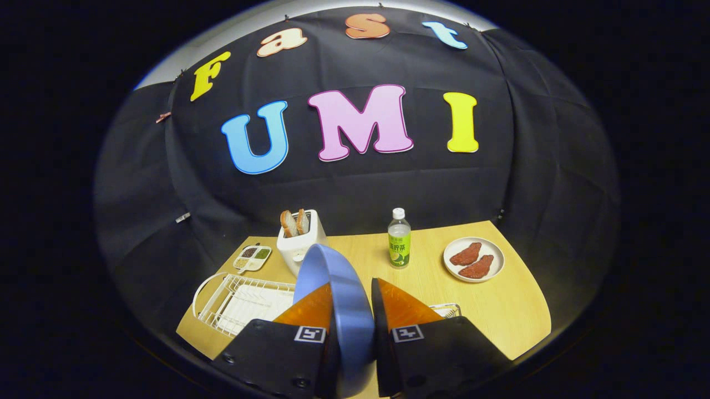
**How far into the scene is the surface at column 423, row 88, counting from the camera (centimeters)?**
About 49.7 cm.

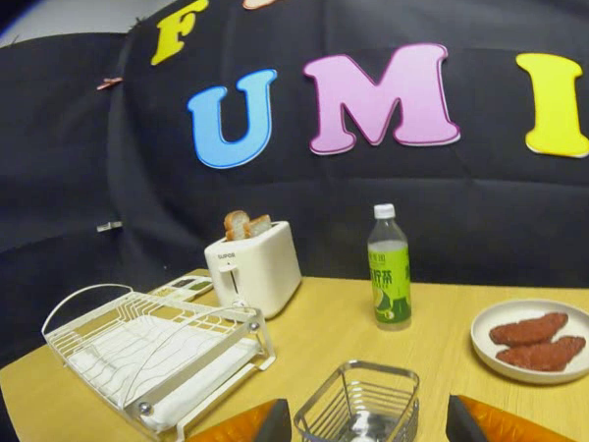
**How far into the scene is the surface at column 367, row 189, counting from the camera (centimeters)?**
About 71.9 cm.

